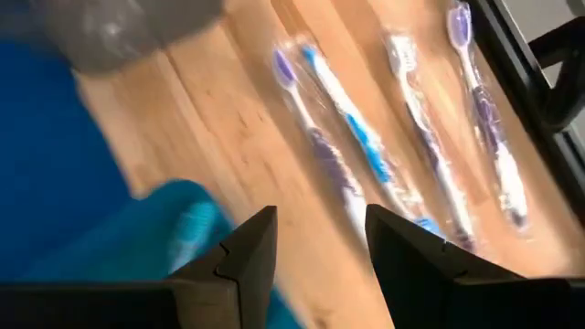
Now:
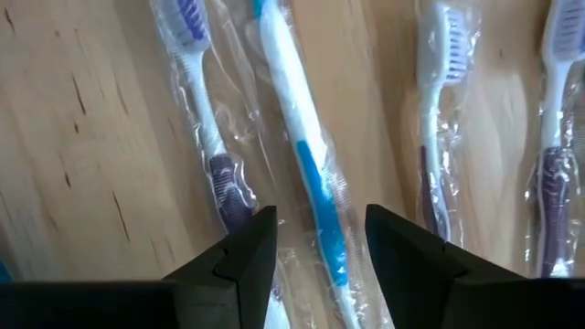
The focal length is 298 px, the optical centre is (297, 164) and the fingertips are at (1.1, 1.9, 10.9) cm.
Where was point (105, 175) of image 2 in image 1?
[260, 154]
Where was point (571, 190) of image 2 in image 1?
[492, 108]
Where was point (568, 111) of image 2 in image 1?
[473, 66]
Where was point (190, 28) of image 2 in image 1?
[287, 76]
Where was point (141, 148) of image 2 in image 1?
[274, 136]
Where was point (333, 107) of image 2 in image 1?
[357, 94]
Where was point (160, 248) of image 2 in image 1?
[293, 186]
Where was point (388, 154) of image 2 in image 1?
[389, 110]
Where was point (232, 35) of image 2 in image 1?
[305, 74]
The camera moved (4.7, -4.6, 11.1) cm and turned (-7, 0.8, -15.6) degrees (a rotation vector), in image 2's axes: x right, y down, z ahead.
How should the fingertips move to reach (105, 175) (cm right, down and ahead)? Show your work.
Match in image 1: (260, 154)
Lens distortion: small
Without the rotation = (260, 154) rotated by (7, -0.8, 15.6) degrees = (264, 107)
Shift in x = 264 - 105 = 159 px
Pixels from centre = 264 - 297 = -33 px
Depth = (focal length × move right - pixels from centre × move ahead) / shift = (298 × 4.7 - (-33) × 11.1) / 159 = (1400.6 - (-366.3)) / 159 = 1766.9 / 159 = 11.1 cm
Right of the camera = (x - centre x) × depth / focal length = (105 - 297) × 11.1 / 298 = -7.2 cm
Down from the camera = (y - centre y) × depth / focal length = (175 - 164) × 11.1 / 298 = 0.4 cm
From the fingertips = (right, down, depth) - fingertips = (-7.2, 0.4, 11.1) - (1.1, 1.9, 10.9) = (-8.3, -1.5, 0.2) cm
Is that point where the fingertips would close? no
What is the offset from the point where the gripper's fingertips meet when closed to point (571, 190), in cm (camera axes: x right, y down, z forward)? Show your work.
Match in image 1: (492, 108)
Lens distortion: small
Without the rotation = (492, 108) rotated by (7, -0.8, 15.6) degrees = (503, 126)
Shift in x = 503 - 571 = -68 px
Pixels from centre = 503 - 297 = 206 px
Depth = (focal length × move right - pixels from centre × move ahead) / shift = (298 × 4.7 - 206 × 11.1) / (-68) = (1400.6 - 2286.6) / (-68) = -886 / (-68) = 13.0 cm
Right of the camera ≈ 12.1 cm
Down from the camera ≈ 1.2 cm
From the fingertips = (right, down, depth) - fingertips = (12.1, 1.2, 13.0) - (1.1, 1.9, 10.9) = (11.0, -0.7, 2.1) cm
Is that point where the fingertips would close? no
